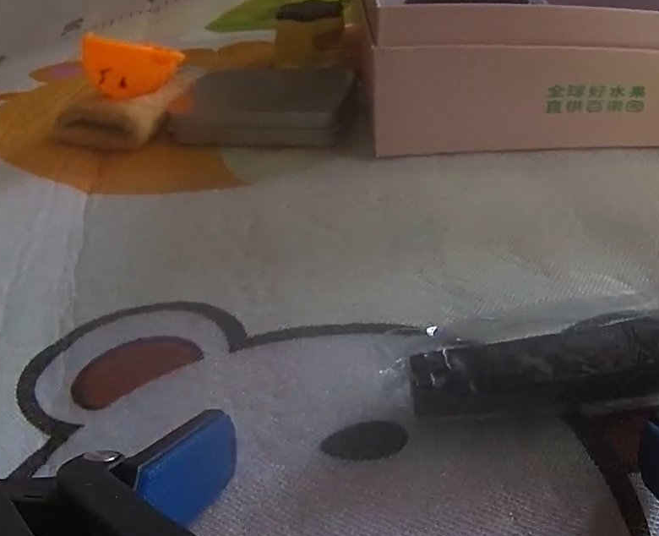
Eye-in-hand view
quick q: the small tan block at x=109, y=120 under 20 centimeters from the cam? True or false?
False

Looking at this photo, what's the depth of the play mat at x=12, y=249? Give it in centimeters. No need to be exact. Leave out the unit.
24

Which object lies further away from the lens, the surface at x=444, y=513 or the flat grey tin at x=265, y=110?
flat grey tin at x=265, y=110

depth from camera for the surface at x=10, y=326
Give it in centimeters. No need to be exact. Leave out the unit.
20

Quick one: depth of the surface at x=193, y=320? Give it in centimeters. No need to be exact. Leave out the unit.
20

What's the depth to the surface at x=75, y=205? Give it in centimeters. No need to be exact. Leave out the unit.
27

